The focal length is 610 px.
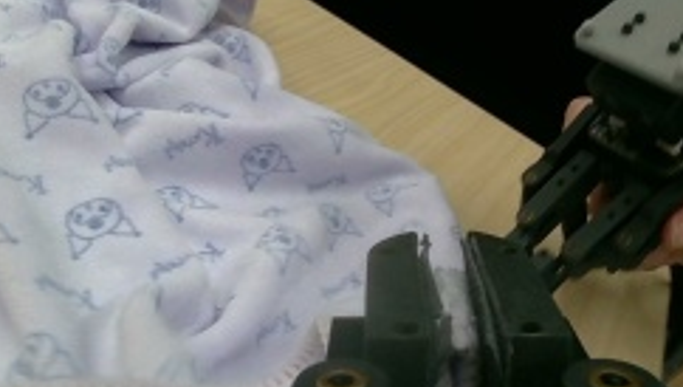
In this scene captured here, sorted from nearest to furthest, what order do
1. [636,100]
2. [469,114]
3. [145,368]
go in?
1. [145,368]
2. [636,100]
3. [469,114]

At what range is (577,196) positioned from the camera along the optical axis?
280 millimetres

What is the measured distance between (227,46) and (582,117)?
0.214 meters

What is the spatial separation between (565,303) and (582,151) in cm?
11.4

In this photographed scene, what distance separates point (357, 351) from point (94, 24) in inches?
11.84

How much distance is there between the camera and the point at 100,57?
0.314 metres

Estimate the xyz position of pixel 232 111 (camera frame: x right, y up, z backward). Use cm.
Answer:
(-5.5, 4.1, -32.5)

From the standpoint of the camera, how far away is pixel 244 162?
0.942ft

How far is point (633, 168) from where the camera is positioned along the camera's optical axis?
25.9 cm

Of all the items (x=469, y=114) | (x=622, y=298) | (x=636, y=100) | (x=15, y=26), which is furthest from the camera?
(x=469, y=114)

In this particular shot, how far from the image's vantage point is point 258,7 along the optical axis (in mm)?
534

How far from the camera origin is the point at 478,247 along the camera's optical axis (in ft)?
0.336

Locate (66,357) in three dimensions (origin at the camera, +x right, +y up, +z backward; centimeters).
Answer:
(-8.1, -4.8, -18.2)

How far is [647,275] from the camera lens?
0.422 meters

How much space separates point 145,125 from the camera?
281mm

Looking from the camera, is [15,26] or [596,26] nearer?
[596,26]

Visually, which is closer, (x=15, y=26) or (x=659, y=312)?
(x=15, y=26)

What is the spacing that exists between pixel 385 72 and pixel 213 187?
28.6cm

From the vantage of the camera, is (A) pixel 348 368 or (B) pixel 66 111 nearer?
(A) pixel 348 368

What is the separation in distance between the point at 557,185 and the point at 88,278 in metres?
0.200

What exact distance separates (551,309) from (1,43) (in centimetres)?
27.7

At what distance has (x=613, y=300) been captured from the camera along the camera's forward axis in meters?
0.378

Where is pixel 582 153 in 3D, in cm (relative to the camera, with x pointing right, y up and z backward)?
(11.3, 1.8, -28.0)
